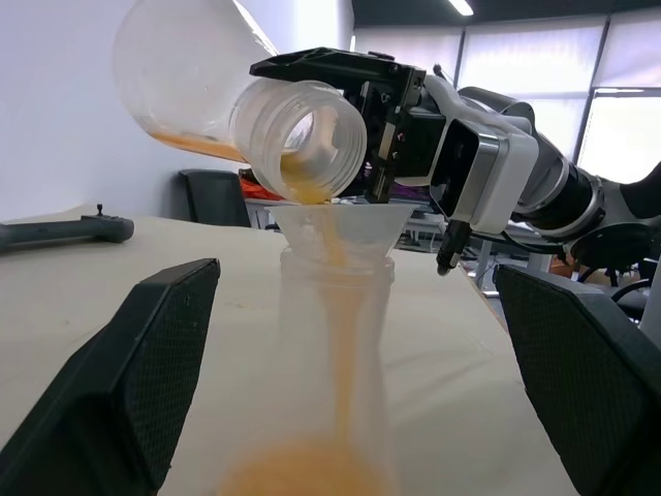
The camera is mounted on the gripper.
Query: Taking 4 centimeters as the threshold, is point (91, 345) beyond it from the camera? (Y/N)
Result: Y
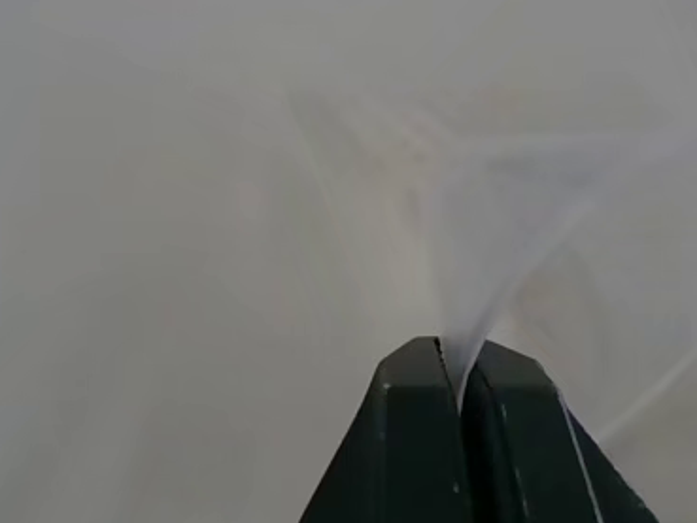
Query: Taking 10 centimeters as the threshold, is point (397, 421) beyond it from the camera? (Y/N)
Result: N
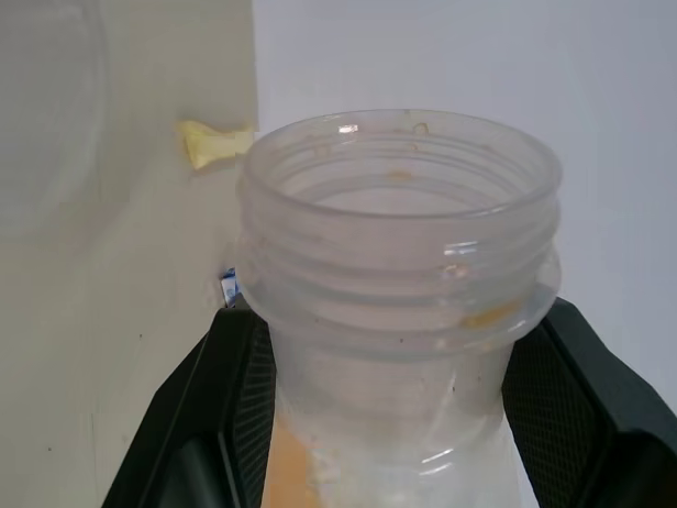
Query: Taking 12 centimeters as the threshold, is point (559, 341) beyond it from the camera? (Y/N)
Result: N
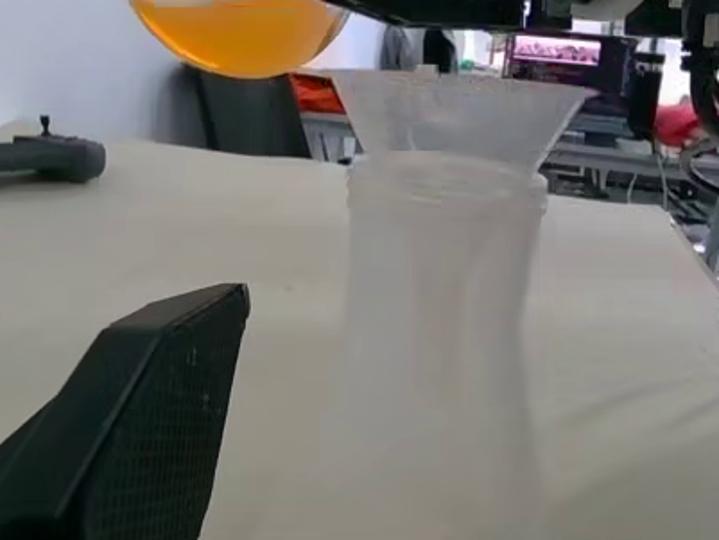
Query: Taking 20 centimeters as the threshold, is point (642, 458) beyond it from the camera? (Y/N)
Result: Y
